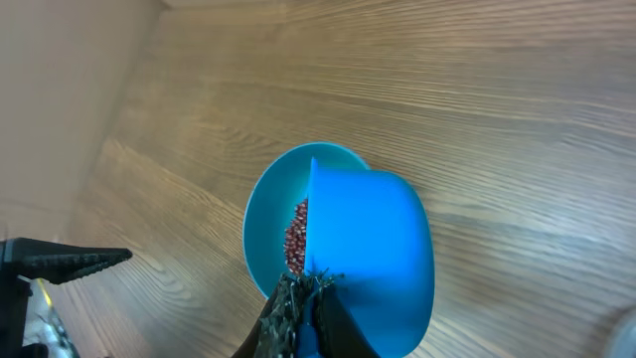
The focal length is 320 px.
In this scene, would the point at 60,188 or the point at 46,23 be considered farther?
the point at 60,188

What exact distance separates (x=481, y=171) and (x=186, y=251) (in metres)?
0.476

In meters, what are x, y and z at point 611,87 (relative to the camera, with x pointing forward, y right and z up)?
(0.295, 0.273, 0.084)

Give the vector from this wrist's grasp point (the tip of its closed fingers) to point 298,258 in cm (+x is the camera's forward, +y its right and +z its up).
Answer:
(26.9, -1.9, -5.6)

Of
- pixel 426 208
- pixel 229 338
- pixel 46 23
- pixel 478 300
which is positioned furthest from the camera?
pixel 46 23

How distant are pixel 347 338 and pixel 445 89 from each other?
37.8 centimetres

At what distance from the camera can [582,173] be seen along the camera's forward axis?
29.0 cm

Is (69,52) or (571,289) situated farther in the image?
(69,52)

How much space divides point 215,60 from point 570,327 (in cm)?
68.8

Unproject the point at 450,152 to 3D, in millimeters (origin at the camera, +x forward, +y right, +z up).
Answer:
(358, 151, 28)

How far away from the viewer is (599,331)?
25.8 centimetres

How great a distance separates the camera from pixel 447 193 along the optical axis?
0.349m

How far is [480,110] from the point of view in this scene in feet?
1.155

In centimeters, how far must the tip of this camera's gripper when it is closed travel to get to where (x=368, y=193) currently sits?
4.0

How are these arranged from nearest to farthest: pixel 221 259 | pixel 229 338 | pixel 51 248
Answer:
pixel 51 248 < pixel 229 338 < pixel 221 259

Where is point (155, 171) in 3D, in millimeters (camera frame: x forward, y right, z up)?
(678, -337, 13)

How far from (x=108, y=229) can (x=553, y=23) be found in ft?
2.830

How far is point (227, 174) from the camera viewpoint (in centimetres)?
55.2

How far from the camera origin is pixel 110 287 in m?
0.659

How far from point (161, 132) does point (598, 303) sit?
75.1 cm

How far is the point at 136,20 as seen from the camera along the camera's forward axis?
84.1 cm

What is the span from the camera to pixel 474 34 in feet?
1.240

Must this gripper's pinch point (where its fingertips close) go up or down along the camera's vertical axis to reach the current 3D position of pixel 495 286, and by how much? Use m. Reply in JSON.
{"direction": "down", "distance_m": 0.069}

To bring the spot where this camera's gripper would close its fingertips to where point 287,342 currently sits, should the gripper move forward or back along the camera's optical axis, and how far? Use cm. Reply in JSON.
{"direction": "back", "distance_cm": 3.6}

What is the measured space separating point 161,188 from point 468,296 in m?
0.578

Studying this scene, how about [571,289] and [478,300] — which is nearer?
[571,289]

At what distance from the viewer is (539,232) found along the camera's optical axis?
0.296 m
